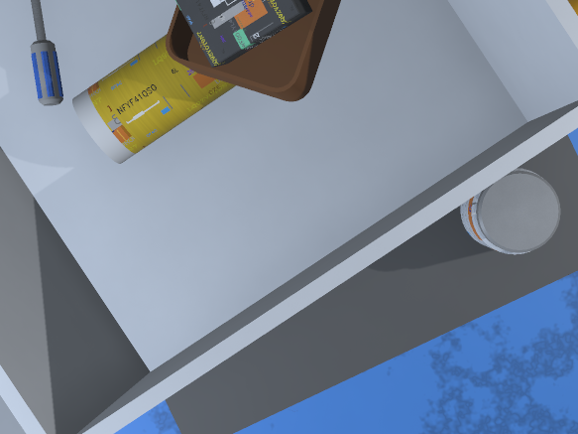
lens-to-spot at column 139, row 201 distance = 0.712 m.
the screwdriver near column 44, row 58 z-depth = 0.694 m.
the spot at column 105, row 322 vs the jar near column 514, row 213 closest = The jar near column 514, row 213.
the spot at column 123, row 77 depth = 0.650 m.
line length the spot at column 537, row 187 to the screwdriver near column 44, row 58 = 0.407 m.
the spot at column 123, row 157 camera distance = 0.671 m.
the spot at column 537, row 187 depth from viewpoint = 0.593 m.
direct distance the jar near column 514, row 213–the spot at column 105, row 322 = 0.339 m.
